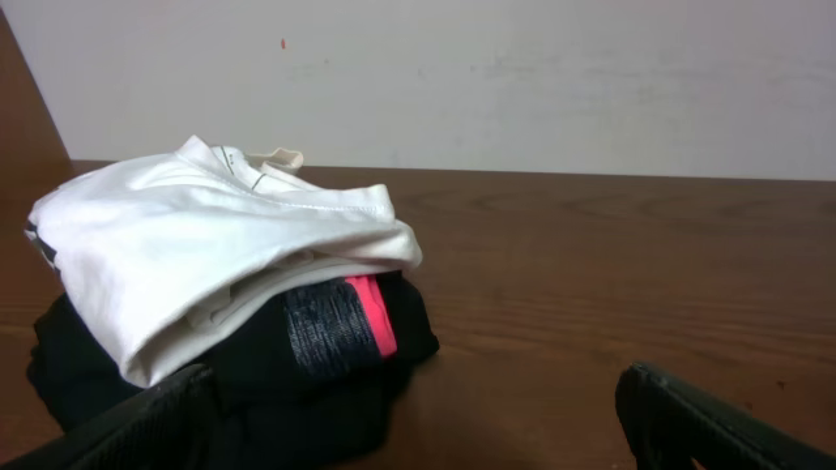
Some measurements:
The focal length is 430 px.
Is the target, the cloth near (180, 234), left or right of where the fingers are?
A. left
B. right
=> A
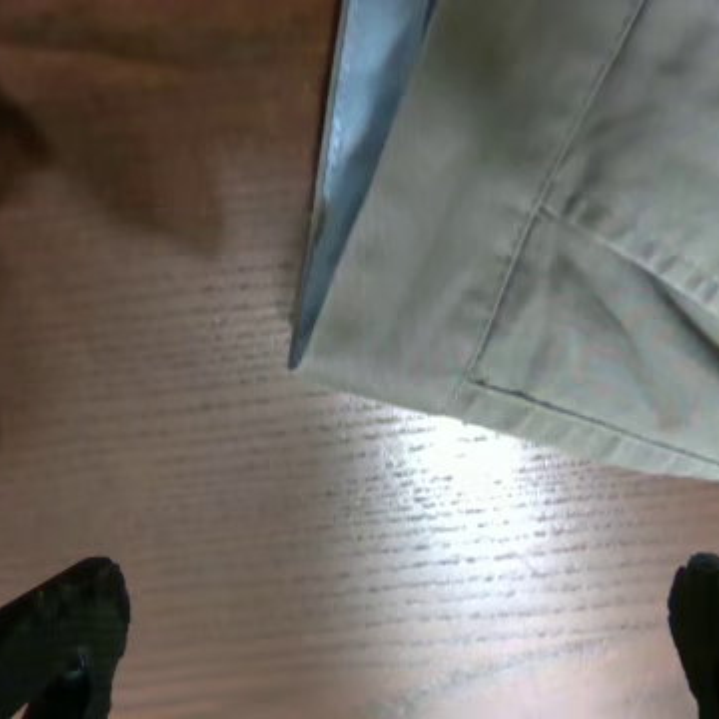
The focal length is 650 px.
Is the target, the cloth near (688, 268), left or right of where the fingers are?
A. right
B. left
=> A
